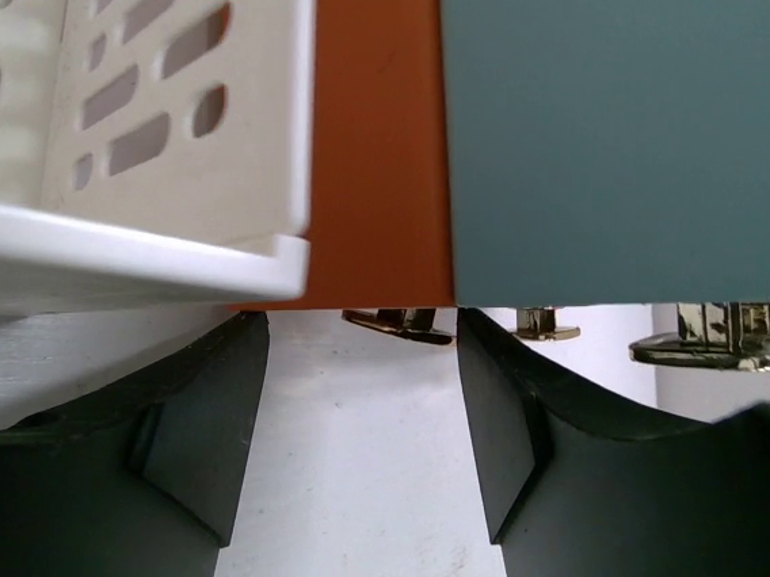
[request] For the slowest grab of the drawer box near (620, 104), should the gripper parked at the left or right edge of the picture be used?
(a) right
(b) left
[reply] b
[request] Moving the drawer box near (620, 104) away from the photo's centre by pushing: which side is the pusher on, right or left?
(a) left
(b) right
[reply] a
